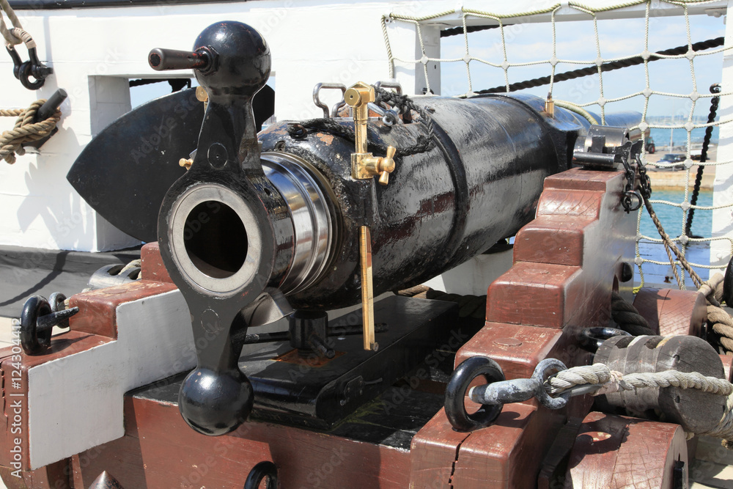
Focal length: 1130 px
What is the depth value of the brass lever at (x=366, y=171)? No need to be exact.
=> About 8 feet.
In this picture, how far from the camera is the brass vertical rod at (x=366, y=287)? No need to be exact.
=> The depth is 8 feet.
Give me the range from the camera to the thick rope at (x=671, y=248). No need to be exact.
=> Approximately 12 feet.
